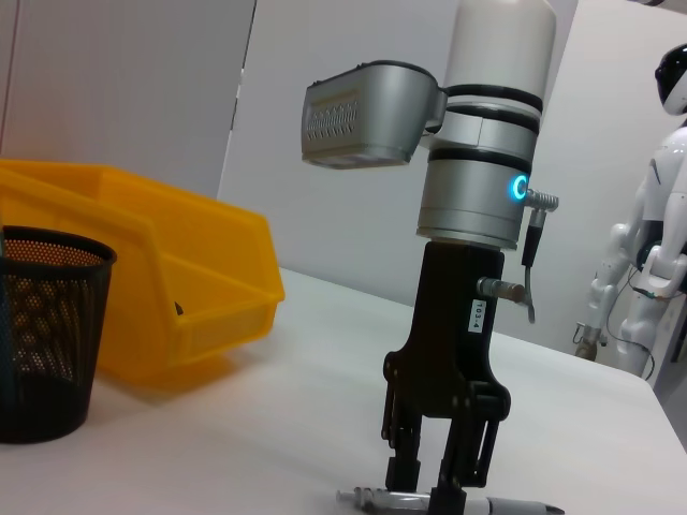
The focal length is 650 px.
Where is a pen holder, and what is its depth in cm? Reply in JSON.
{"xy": [54, 273], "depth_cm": 34.5}
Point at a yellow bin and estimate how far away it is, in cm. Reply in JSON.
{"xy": [196, 254], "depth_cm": 57.0}
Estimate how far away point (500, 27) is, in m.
0.333
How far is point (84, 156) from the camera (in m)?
0.618
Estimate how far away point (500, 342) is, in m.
0.782
